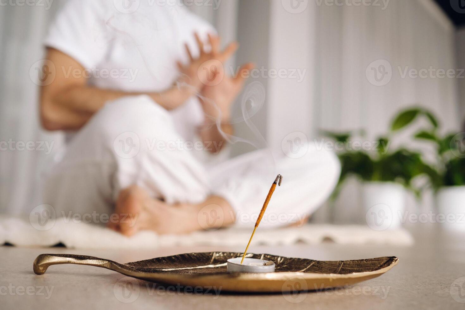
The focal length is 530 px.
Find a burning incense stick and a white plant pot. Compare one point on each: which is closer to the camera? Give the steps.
Burning incense stick: at (263, 210), depth ≈ 47.2 cm
White plant pot: at (383, 204), depth ≈ 153.2 cm
Comparison: 47.2 < 153.2
Closer: burning incense stick
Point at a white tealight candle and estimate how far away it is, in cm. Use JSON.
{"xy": [250, 265], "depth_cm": 44.0}
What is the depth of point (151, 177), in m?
0.823
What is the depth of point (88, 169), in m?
0.841
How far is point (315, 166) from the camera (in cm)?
106.6
